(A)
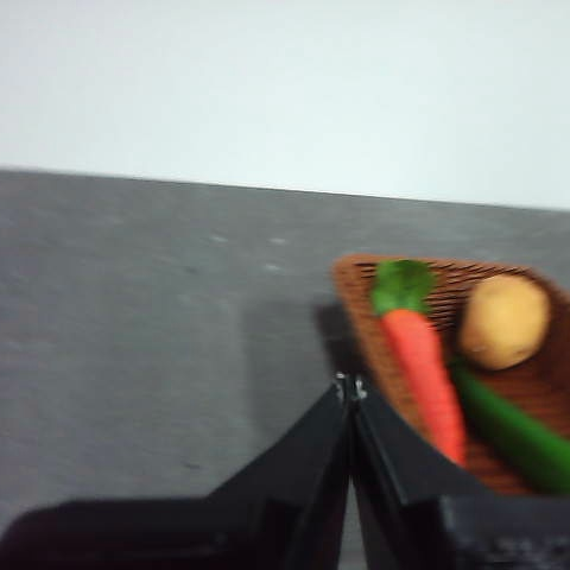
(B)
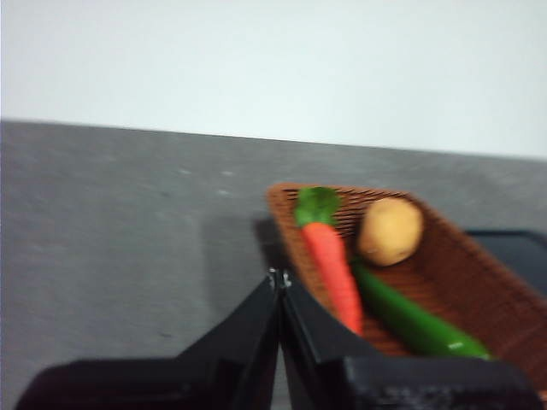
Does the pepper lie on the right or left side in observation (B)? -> Right.
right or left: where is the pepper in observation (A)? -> Right.
